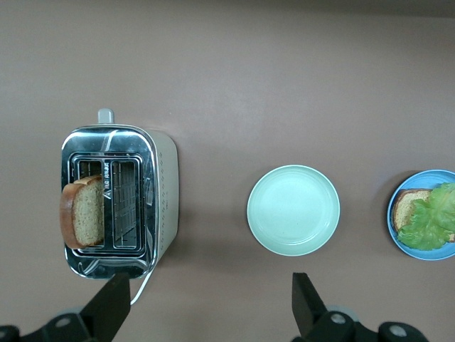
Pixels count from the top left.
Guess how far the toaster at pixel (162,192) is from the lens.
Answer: Its depth is about 0.455 m.
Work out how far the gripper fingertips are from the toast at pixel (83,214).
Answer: The fingertips are 0.316 m from the toast at pixel (83,214).
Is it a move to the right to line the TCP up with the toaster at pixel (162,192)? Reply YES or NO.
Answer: NO.
